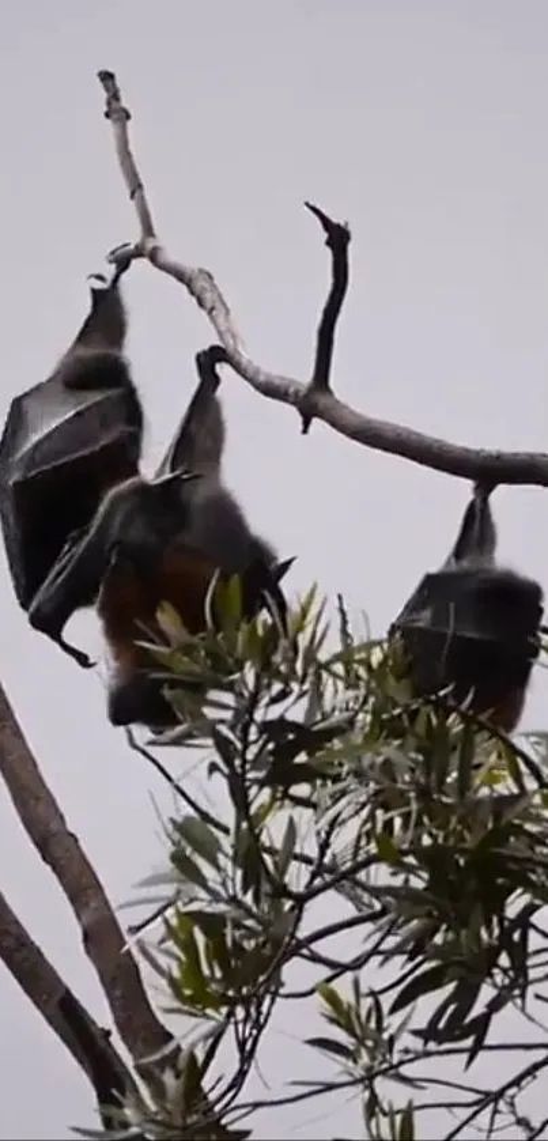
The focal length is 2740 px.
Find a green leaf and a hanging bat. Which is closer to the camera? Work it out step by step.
Green leaf: pixel (465, 760), depth ≈ 181.9 cm
Hanging bat: pixel (162, 555), depth ≈ 220.4 cm
Compare the depths: 181.9 < 220.4
Closer: green leaf
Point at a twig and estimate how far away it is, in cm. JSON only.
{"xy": [331, 306], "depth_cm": 196.4}
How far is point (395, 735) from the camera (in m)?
1.896
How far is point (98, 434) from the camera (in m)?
2.484
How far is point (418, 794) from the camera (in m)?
1.829
